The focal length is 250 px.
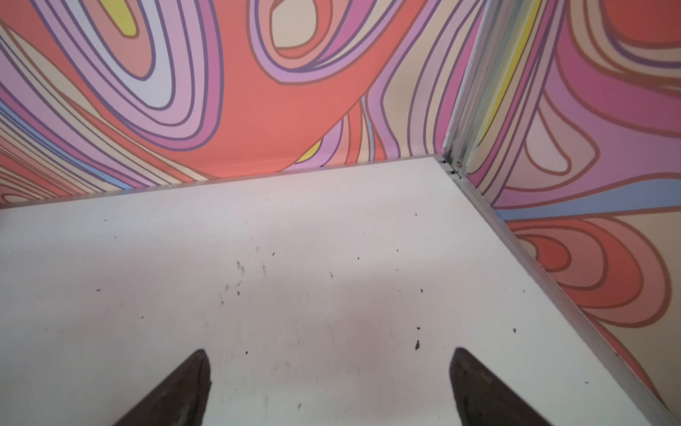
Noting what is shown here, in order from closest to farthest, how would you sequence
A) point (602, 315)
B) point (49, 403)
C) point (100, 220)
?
point (49, 403) < point (602, 315) < point (100, 220)

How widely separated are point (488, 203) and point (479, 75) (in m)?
0.179

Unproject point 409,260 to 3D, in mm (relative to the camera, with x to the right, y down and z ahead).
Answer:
(76, 50, 287)

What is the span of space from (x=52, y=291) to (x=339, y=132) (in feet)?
1.312

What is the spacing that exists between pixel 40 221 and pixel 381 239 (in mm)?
459

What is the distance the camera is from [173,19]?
0.976 feet

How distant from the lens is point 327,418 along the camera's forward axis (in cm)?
18.7

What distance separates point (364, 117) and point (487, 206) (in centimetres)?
23.1

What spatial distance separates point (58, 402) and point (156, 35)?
0.361 metres

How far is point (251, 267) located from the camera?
0.918 ft

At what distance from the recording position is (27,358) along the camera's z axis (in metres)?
0.209

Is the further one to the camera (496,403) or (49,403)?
(49,403)

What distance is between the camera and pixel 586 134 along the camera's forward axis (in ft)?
0.867

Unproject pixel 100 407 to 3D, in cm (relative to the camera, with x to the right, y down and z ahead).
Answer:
(-18.7, 14.2, 18.6)

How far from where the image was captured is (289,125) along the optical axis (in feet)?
1.296

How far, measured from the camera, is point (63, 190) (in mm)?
384

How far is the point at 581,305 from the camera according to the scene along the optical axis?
28.0cm

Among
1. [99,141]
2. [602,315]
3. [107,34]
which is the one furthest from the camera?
[99,141]

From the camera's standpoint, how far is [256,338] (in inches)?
8.89

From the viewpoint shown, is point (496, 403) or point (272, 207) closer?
point (496, 403)

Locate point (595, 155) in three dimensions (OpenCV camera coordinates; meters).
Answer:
(0.243, -0.050, 0.257)

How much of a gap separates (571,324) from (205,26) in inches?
19.43

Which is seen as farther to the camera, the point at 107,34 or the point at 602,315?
the point at 107,34
